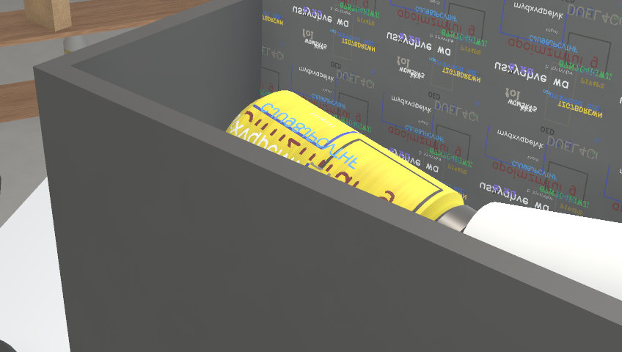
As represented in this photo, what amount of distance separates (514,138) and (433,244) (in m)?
0.15

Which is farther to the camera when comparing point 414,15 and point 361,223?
point 414,15

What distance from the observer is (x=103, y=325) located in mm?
554

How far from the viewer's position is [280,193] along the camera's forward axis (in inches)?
16.39

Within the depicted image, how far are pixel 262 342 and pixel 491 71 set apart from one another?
0.564 feet

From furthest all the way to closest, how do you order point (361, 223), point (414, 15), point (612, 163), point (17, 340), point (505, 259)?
point (17, 340) → point (414, 15) → point (612, 163) → point (361, 223) → point (505, 259)

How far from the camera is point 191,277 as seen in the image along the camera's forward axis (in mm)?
481

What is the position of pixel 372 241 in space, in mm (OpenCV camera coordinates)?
(24, 25, 392)

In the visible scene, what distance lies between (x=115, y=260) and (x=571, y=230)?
230 mm

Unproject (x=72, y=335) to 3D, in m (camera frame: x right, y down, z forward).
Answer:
(-0.136, 0.091, 0.581)

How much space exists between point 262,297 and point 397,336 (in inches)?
2.90

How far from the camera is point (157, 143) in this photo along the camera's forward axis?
0.46 metres

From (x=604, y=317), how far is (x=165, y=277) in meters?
0.23

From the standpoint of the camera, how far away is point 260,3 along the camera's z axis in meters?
0.60

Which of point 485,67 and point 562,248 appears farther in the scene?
point 485,67

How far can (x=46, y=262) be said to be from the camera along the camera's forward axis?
738 mm

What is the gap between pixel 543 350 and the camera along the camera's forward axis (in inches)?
14.04

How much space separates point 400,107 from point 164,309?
16.2 centimetres

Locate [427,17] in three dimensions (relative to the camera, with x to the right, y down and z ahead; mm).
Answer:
(59, -80, 514)

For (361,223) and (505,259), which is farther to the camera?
(361,223)

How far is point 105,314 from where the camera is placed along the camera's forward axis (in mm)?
548

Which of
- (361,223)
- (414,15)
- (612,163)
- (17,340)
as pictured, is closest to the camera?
(361,223)

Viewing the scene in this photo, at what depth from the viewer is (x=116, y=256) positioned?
518 millimetres
